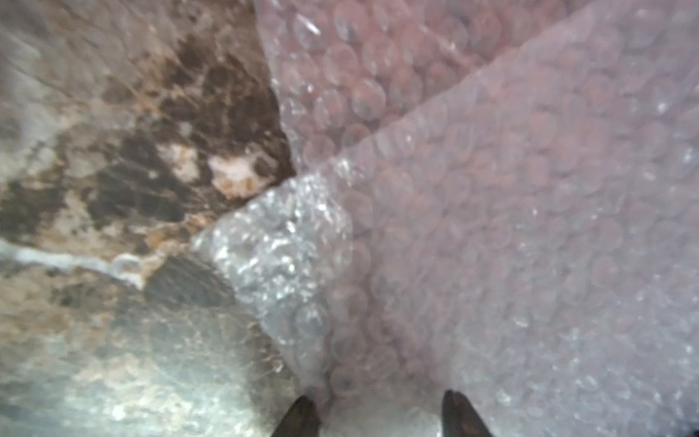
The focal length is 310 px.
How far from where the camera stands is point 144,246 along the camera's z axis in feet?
0.29

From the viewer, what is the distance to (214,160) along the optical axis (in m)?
0.09

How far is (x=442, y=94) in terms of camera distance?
81 mm

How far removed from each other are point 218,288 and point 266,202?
0.093 ft

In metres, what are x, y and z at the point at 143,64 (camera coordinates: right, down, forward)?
(-0.052, -0.036, 0.085)

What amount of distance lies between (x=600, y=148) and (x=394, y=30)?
65mm

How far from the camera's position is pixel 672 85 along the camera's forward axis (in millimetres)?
80

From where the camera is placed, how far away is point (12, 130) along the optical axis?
84mm

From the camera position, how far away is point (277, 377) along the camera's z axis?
0.09 metres

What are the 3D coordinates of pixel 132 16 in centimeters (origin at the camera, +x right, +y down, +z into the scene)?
(-5.3, -4.7, 8.4)

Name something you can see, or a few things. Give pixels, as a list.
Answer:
- loose bubble wrap sheet (557, 239)

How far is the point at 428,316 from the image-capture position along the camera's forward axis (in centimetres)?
8.7

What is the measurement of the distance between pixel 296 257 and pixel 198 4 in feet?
0.21

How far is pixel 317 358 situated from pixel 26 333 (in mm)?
77

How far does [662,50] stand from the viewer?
0.262 ft
